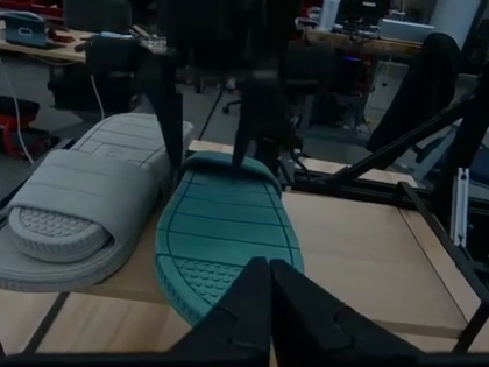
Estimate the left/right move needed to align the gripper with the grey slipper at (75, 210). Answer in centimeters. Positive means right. -13.8
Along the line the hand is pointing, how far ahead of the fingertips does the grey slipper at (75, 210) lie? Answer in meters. 0.185
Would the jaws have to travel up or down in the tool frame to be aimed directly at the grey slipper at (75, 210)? down
